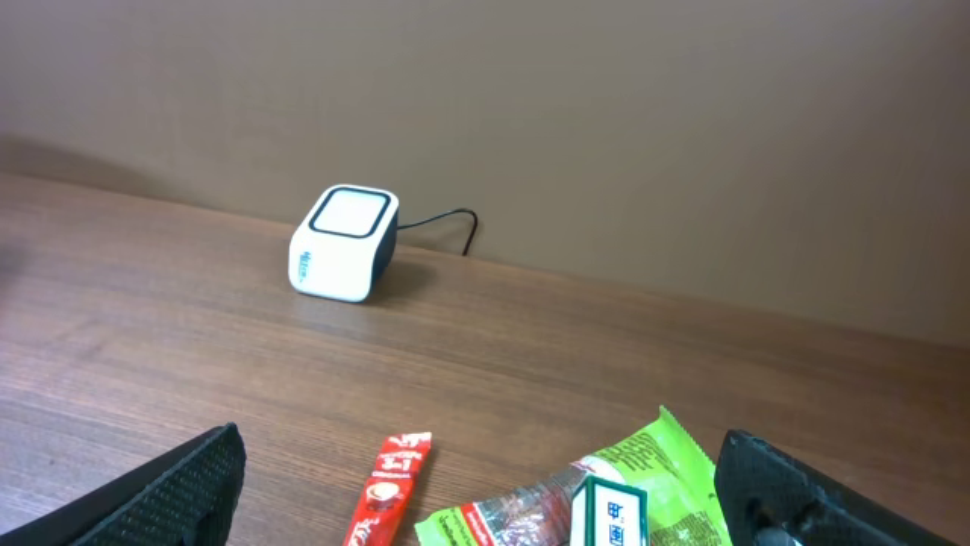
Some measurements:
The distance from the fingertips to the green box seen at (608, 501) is 18 centimeters.
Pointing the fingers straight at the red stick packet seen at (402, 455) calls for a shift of 5 centimeters left and 17 centimeters down.
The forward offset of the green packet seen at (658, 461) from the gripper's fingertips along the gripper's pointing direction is 15 centimeters.
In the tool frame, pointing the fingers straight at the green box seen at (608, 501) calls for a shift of 6 centimeters right and 13 centimeters down.
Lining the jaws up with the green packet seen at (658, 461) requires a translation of 10 centimeters right and 15 centimeters down.
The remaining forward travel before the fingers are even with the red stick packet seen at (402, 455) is 17 centimeters.
